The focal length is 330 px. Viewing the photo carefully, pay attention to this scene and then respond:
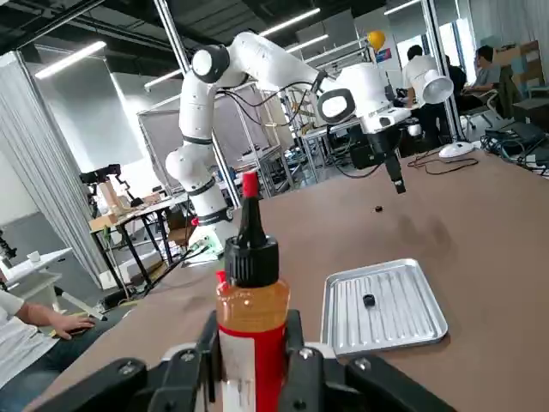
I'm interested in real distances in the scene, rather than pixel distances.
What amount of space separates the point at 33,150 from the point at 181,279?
338.5 cm

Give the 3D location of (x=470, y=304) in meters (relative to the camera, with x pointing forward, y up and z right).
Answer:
(0.534, -0.157, 0.316)

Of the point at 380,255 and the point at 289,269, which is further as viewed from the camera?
the point at 289,269

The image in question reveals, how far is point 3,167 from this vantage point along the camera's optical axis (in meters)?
3.489

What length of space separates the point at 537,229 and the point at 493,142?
0.707m

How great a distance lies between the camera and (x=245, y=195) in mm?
129

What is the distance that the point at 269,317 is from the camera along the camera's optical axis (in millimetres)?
123

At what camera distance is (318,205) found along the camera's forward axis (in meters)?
1.351

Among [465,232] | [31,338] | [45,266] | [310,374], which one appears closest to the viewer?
[310,374]

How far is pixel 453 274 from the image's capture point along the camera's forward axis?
0.625m

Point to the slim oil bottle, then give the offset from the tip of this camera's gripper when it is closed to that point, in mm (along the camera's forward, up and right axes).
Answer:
(254, 308), offset (-34, 18, 1)

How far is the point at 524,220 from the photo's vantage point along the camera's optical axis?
2.367 feet

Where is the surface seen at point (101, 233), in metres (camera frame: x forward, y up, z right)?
(3.315, -0.264, -1.746)

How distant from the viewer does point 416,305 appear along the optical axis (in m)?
0.565

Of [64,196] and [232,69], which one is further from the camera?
[64,196]

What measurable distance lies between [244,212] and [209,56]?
0.910m

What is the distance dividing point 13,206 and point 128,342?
3.621 m

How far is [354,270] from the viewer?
732mm
